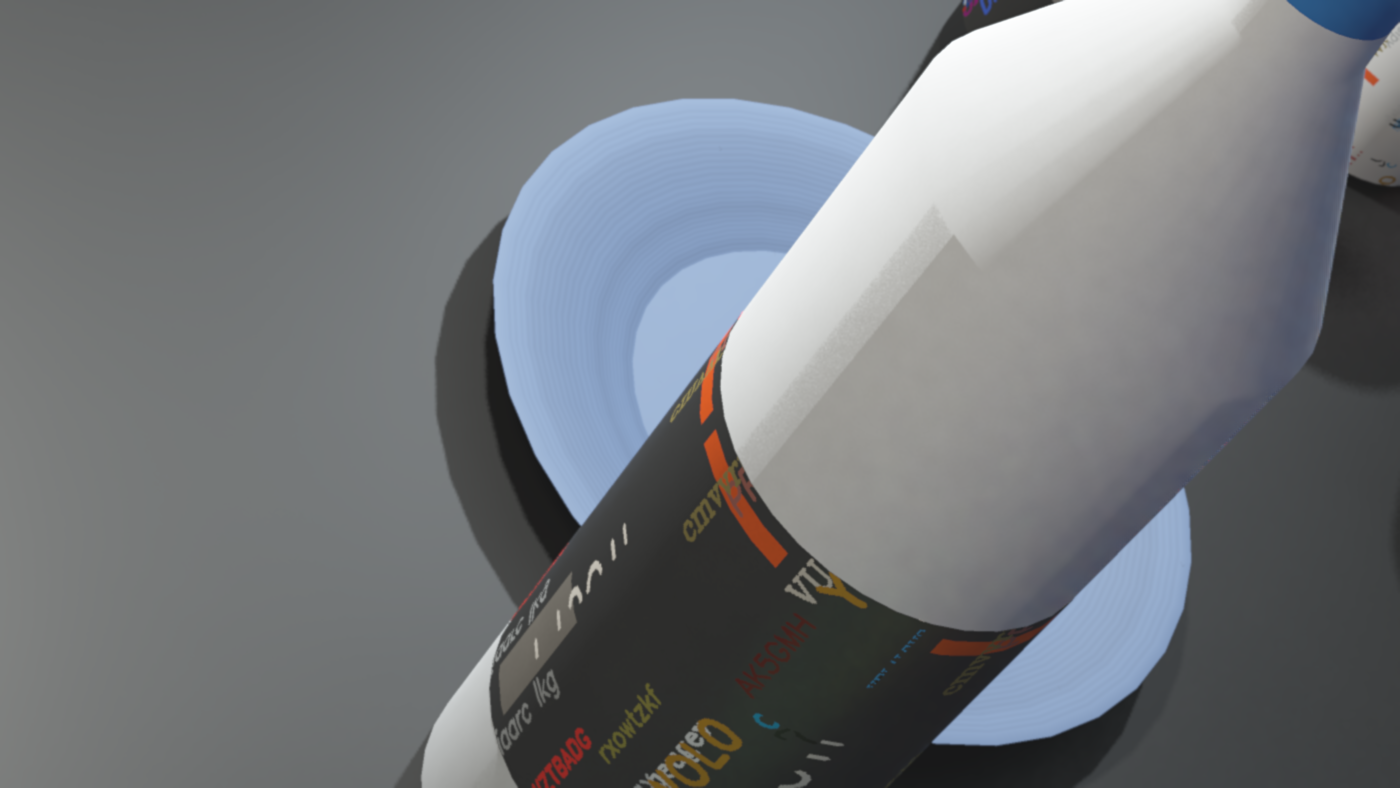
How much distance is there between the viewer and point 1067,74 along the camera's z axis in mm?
509

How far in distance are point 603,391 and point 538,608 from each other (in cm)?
14.0

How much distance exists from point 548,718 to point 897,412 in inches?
5.32

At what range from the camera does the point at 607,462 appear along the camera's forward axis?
0.753m

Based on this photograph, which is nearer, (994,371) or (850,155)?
(994,371)

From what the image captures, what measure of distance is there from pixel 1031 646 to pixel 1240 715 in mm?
77

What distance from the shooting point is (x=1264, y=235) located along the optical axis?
19.89 inches

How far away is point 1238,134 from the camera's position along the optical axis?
49.6 centimetres

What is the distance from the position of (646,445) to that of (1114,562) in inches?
9.61

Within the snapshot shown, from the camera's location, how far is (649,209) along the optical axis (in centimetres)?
82.0

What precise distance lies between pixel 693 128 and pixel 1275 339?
1.133ft

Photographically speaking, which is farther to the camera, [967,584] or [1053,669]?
[1053,669]

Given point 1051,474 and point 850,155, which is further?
point 850,155

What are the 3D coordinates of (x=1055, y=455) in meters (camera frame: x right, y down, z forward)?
(0.064, 0.011, 0.526)

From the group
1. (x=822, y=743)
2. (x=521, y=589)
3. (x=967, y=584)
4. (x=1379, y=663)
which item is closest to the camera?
(x=967, y=584)

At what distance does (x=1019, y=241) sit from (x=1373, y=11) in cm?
7.1

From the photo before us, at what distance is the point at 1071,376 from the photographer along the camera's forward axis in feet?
1.680

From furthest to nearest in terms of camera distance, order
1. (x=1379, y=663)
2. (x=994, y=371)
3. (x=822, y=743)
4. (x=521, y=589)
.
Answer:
(x=1379, y=663), (x=521, y=589), (x=822, y=743), (x=994, y=371)

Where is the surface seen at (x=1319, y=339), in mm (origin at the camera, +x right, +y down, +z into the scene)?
(200, -18, 946)

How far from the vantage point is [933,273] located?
0.518 meters

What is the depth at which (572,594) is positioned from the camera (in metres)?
0.623

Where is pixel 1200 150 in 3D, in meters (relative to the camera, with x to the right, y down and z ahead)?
(0.085, -0.041, 0.497)

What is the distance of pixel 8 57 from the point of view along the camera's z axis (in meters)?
0.759
